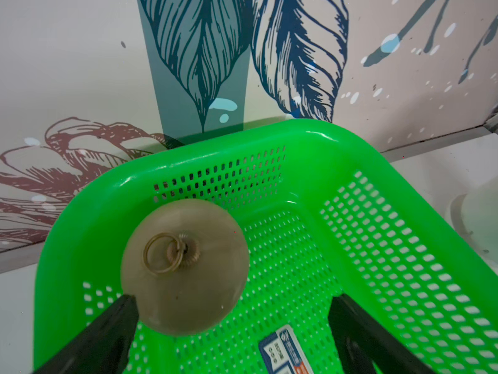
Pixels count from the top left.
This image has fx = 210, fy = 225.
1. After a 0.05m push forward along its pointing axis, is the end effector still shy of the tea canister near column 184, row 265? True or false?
False.
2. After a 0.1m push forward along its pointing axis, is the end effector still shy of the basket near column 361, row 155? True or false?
True.
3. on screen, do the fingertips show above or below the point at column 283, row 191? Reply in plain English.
In the 2D image, the fingertips are below the point at column 283, row 191.
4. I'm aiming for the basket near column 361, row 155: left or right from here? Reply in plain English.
To reach the basket near column 361, row 155, the hand has to go right.
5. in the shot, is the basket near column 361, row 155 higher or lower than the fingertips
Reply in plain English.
In the shot, the basket near column 361, row 155 appears higher than the fingertips.
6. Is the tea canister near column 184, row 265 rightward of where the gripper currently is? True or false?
False.
